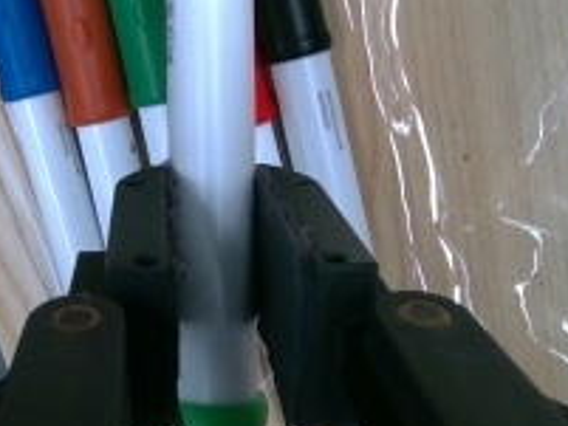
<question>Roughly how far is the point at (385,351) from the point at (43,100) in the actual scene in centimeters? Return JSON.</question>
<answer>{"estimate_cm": 11.0}</answer>
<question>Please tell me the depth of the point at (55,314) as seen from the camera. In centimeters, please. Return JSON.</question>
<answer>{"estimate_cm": 7.0}</answer>
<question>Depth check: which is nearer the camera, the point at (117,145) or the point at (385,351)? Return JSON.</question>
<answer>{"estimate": "point at (385,351)"}</answer>
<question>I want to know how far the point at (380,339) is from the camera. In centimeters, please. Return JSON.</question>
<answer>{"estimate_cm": 7.5}</answer>
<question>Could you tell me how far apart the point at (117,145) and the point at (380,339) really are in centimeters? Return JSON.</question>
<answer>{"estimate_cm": 9.6}</answer>
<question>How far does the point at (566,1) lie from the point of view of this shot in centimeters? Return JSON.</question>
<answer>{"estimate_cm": 15.3}</answer>
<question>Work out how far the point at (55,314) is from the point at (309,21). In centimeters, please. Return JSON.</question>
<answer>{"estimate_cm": 9.5}</answer>
